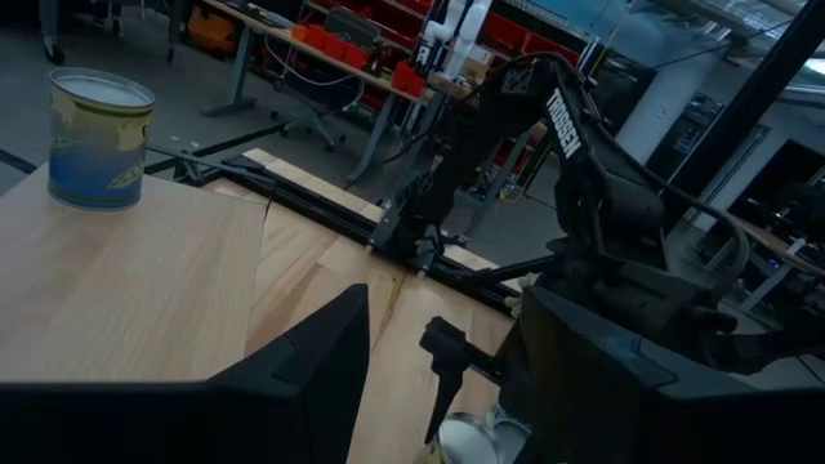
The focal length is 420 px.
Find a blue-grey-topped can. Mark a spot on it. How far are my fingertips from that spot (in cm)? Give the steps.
Where the fingertips would meet: at (453, 308), depth ≈ 11.0 cm
Blue-grey-topped can: at (101, 103), depth ≈ 31.1 cm
Forward = object depth - fingertip depth = 31.1 - 11.0 = 20.1 cm
Right of the fingertips ≈ -24.6 cm
Down from the fingertips ≈ -11.8 cm
Distance = √(forward² + right² + down²) = √(20.1² + (-24.6)² + (-11.8)²) = 33.9 cm
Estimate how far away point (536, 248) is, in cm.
366.5
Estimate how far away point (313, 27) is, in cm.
306.1
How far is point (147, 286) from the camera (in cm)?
30.7
